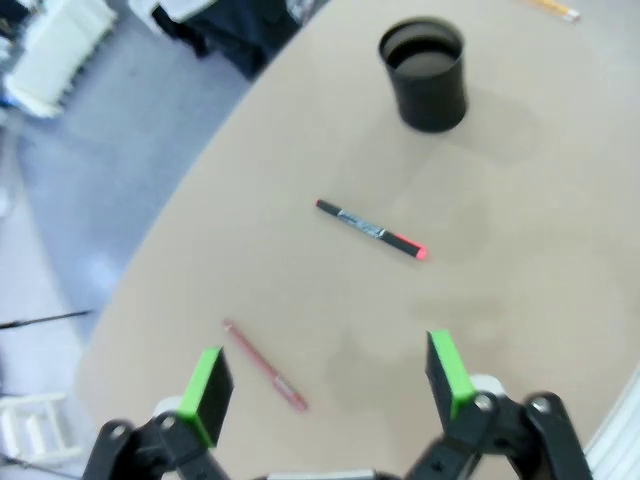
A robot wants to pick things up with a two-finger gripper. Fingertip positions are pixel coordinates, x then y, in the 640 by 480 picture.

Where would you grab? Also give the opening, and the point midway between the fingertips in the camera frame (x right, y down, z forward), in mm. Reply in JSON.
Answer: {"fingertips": [[388, 93], [467, 69]], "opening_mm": 90, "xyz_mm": [113, -172, 342]}

